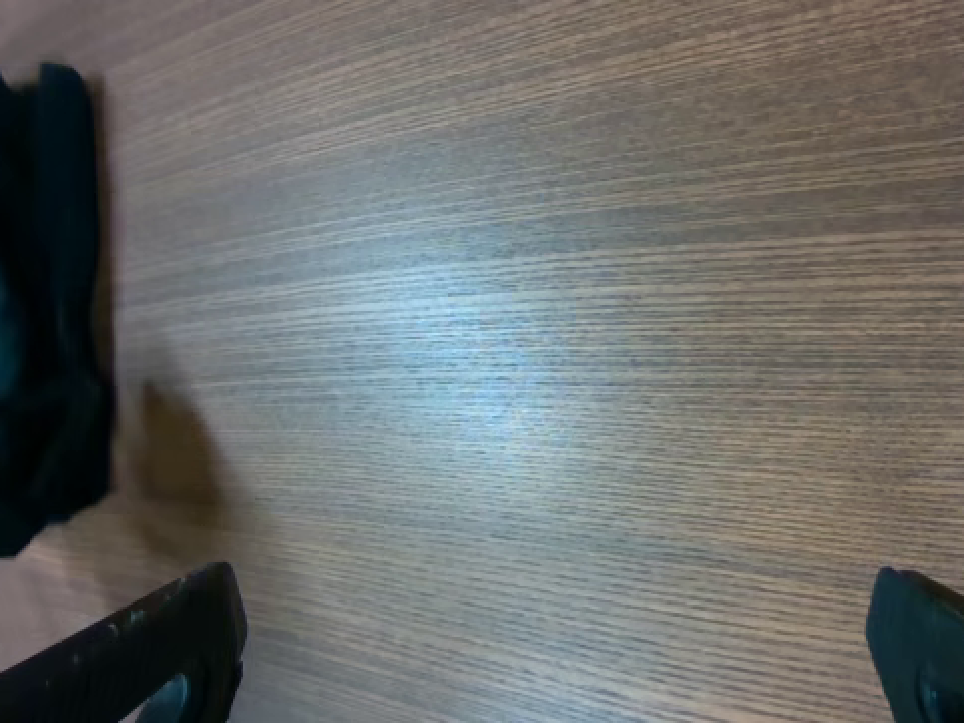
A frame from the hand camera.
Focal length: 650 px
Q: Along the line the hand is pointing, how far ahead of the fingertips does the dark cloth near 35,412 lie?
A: For the fingertips to be even with the dark cloth near 35,412, the arm must advance 0.192 m.
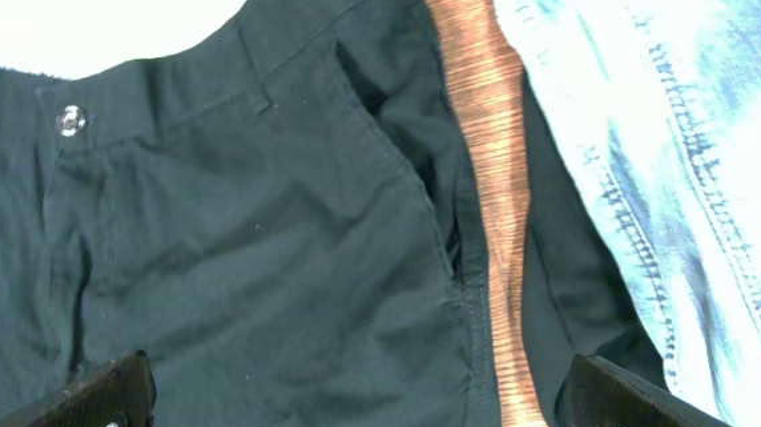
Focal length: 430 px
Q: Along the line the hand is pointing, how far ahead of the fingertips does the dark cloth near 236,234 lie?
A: For the fingertips to be even with the dark cloth near 236,234, the arm must advance 0.143 m.
